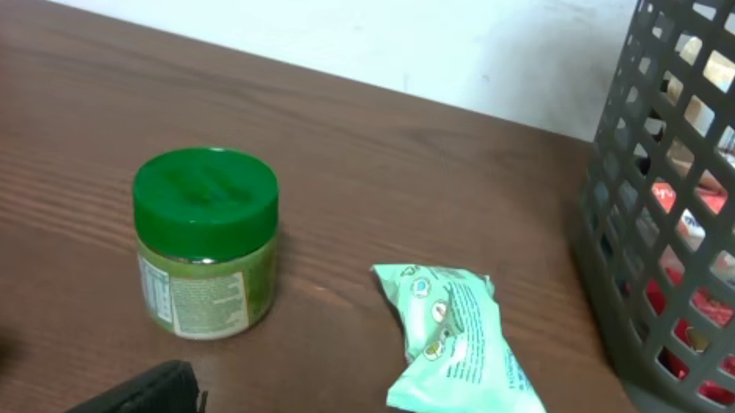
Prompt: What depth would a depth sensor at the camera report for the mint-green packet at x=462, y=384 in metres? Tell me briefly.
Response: 0.240 m, roughly.

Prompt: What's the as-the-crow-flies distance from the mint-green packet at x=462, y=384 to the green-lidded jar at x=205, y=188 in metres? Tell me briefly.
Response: Just about 0.154 m.

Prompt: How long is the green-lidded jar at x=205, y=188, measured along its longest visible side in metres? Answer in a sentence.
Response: My estimate is 0.099 m.

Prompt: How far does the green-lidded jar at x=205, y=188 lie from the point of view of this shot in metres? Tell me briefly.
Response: Roughly 0.243 m from the viewpoint.

